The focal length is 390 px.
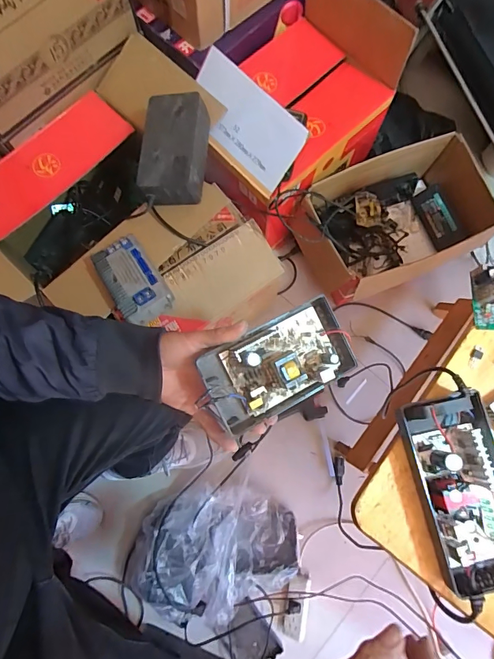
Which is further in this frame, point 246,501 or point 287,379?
point 246,501

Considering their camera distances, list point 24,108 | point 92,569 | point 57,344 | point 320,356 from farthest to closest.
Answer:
point 92,569 > point 24,108 > point 320,356 > point 57,344

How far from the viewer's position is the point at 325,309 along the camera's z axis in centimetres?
45.8

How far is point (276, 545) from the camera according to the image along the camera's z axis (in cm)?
86.2

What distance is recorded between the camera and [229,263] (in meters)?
0.723

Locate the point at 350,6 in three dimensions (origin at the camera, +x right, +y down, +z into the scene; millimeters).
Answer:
(204, -636, 771)

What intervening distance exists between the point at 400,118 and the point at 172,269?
82.1 centimetres

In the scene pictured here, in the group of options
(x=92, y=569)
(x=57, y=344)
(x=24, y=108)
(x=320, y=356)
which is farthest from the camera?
(x=92, y=569)

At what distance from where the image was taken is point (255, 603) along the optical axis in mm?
842

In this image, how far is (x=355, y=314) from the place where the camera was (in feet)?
3.342

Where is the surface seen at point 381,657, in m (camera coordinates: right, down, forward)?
(0.101, 0.245, 0.293)

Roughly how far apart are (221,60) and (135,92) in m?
0.181

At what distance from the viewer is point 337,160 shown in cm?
90.6

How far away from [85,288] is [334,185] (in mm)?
599

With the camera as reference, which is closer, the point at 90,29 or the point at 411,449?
the point at 411,449

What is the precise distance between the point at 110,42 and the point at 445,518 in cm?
98.1

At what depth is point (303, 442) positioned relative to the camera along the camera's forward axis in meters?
0.948

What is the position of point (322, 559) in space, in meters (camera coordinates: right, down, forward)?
(0.176, 0.536, 0.914)

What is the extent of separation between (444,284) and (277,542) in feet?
2.412

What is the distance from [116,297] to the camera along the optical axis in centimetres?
66.5

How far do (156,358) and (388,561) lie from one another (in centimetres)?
76.2

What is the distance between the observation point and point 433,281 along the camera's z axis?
1018 mm

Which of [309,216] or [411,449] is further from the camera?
[309,216]
